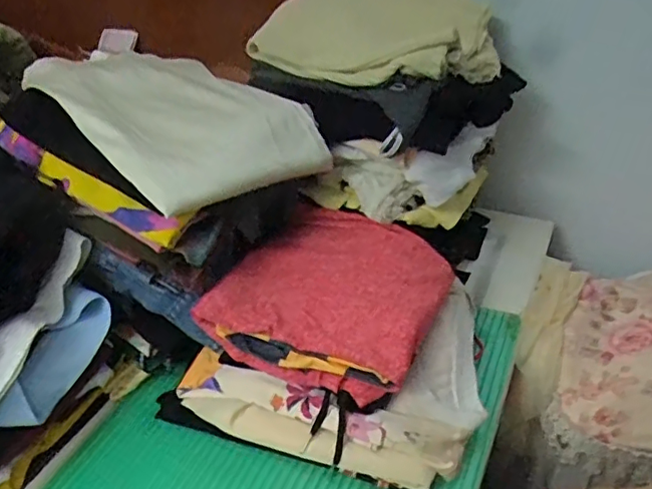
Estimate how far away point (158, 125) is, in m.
0.634
